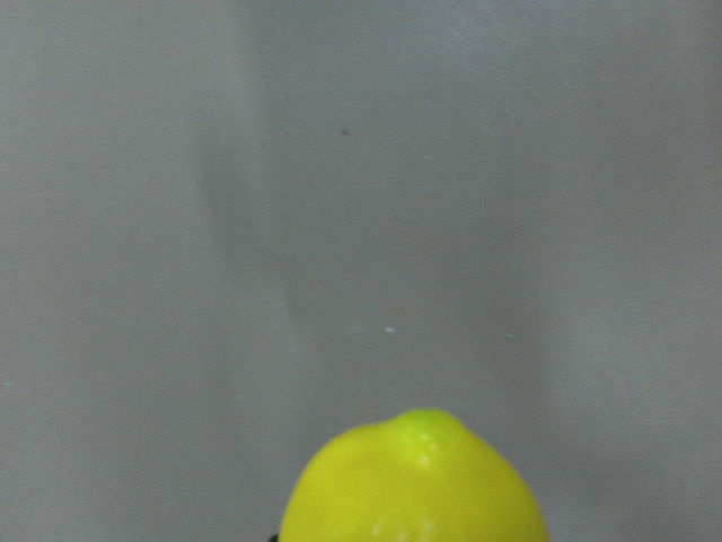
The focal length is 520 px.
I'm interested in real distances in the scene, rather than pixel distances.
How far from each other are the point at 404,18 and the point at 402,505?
19.8 cm

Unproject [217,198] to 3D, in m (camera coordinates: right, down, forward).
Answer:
(-0.072, -0.035, 0.259)

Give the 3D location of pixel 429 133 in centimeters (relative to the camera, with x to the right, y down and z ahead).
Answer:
(3.0, -6.1, 23.6)

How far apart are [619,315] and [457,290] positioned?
0.071 meters

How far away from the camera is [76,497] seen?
29.8 cm

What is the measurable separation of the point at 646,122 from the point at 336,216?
140mm

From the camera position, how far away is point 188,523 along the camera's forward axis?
0.937ft

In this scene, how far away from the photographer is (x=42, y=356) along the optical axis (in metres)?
0.291

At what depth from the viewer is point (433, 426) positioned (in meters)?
0.156

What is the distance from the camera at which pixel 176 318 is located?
0.272 meters

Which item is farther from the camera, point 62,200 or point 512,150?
point 62,200

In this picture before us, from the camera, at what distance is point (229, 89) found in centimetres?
25.1

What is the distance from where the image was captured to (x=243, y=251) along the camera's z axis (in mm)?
260

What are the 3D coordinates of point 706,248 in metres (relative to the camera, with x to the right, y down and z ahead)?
(0.146, -0.009, 0.220)

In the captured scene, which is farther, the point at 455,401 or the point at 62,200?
the point at 62,200

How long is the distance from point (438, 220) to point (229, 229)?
10.3 cm

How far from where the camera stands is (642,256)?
0.225 m

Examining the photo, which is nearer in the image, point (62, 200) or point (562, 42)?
point (562, 42)

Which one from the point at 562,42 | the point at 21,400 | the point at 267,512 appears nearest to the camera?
the point at 562,42

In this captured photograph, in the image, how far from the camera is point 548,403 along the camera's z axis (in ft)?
0.788

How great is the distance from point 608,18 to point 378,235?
133mm

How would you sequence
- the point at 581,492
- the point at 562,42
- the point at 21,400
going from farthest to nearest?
the point at 21,400, the point at 581,492, the point at 562,42

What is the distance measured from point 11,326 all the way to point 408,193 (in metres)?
0.234
